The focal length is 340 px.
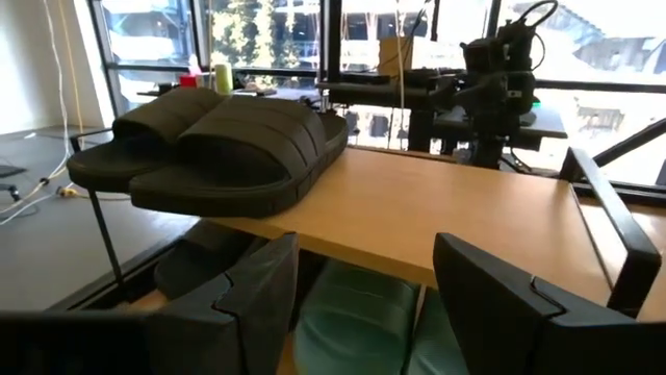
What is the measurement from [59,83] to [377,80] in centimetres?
438.1

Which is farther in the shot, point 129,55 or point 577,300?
point 129,55

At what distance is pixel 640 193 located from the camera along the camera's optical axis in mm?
631

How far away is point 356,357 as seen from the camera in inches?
10.78

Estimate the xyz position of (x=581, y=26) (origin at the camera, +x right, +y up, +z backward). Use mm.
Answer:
(1793, 1198, -2434)

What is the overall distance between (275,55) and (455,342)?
11.764 feet

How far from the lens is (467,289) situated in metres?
0.083

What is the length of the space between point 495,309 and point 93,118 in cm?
525.1

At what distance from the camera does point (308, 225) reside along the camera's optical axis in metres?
0.224

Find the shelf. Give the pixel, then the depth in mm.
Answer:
[457, 213], 246 mm

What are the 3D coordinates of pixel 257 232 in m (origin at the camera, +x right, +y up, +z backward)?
(-0.054, -0.029, -0.232)

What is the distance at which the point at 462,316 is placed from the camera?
86 mm

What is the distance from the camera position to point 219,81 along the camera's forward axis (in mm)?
2307

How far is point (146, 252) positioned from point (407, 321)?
0.311m

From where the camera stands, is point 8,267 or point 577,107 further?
point 577,107

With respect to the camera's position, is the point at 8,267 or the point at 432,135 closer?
the point at 432,135

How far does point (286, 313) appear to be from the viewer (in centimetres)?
9.5

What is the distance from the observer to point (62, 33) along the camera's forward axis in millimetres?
3781
